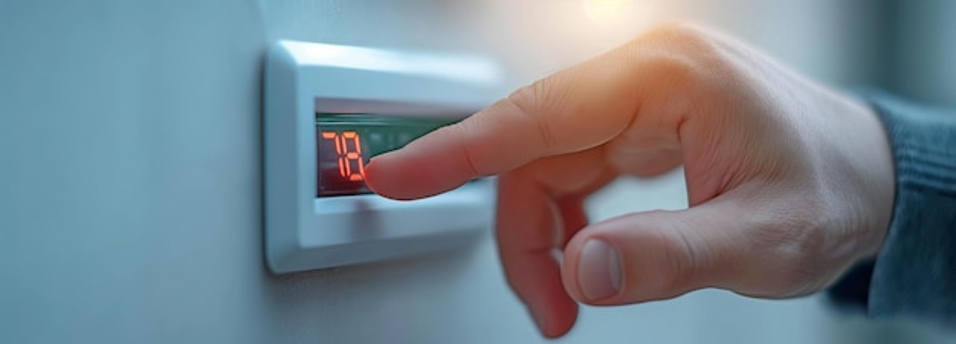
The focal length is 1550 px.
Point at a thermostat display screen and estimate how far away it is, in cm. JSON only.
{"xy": [359, 147], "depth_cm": 43.7}
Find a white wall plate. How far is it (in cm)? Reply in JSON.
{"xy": [361, 97], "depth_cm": 43.0}
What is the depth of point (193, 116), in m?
0.39
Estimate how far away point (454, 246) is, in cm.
48.0
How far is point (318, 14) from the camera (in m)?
0.43
